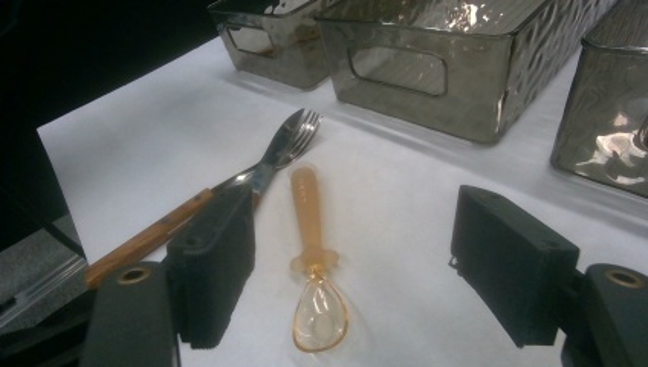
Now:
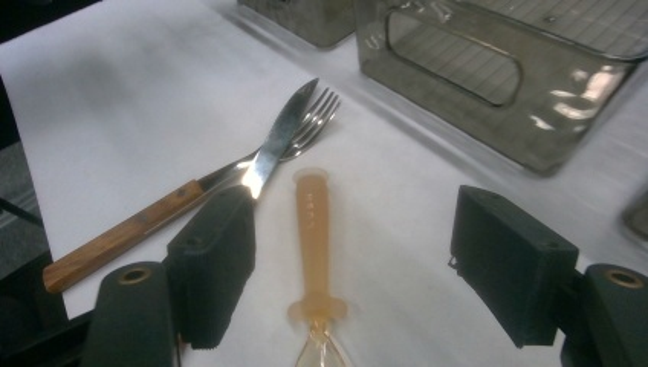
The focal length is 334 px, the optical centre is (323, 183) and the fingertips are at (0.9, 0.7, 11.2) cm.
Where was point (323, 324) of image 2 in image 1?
[320, 270]
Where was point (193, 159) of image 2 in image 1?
[205, 178]
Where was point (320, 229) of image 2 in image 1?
[311, 203]
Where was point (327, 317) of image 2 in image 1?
[323, 266]
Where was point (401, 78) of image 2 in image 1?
[369, 97]
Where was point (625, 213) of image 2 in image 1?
[553, 159]
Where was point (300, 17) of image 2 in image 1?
[286, 70]
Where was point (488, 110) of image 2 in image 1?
[433, 102]
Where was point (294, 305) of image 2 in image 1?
[294, 259]
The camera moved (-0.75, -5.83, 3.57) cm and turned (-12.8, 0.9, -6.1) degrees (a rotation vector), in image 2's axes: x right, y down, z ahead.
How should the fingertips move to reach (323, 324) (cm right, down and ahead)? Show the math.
Match in image 1: (320, 270)
Lens distortion: small
Without the rotation = (320, 270) rotated by (12.8, -0.9, 6.1) degrees = (310, 193)
Disparity in y = 193 - 324 = -131 px
Pixels from centre = 193 - 183 = 10 px
Depth = (focal length × move down - pixels from centre × move ahead) / disparity = (334 × (-5.83) - 10 × 3.57) / (-131) = (-1947.22 - 35.7) / (-131) = -1982.92 / (-131) = 15.1 cm
Right of the camera = (x - centre x) × depth / focal length = (323 - 323) × 15.1 / 334 = 0.0 cm
Down from the camera = (y - centre y) × depth / focal length = (324 - 183) × 15.1 / 334 = 6.4 cm
Offset = (right, down, depth) - fingertips = (0.0, 6.4, 15.1) - (0.9, 0.7, 11.2) = (-0.9, 5.7, 3.9) cm
Is that point where the fingertips would close? no
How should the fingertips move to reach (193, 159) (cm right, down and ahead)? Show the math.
Match in image 1: (205, 178)
Lens distortion: small
Without the rotation = (205, 178) rotated by (12.8, -0.9, 6.1) degrees = (200, 88)
Disparity in y = 88 - 159 = -71 px
Pixels from centre = 88 - 183 = -95 px
Depth = (focal length × move down - pixels from centre × move ahead) / disparity = (334 × (-5.83) - (-95) × 3.57) / (-71) = (-1947.22 - (-339.15)) / (-71) = -1608.07 / (-71) = 22.6 cm
Right of the camera = (x - centre x) × depth / focal length = (193 - 323) × 22.6 / 334 = -8.8 cm
Down from the camera = (y - centre y) × depth / focal length = (159 - 183) × 22.6 / 334 = -1.6 cm
Offset = (right, down, depth) - fingertips = (-8.8, -1.6, 22.6) - (0.9, 0.7, 11.2) = (-9.7, -2.3, 11.4) cm
Is that point where the fingertips would close? no
